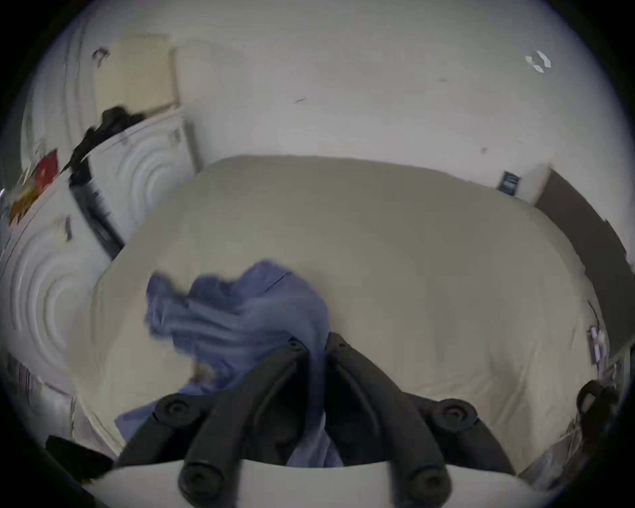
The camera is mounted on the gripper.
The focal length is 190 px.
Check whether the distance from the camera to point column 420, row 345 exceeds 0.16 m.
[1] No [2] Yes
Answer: 2
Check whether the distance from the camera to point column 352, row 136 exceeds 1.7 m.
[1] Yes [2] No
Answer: 2
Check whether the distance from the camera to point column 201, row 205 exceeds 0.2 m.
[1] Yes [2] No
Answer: 1
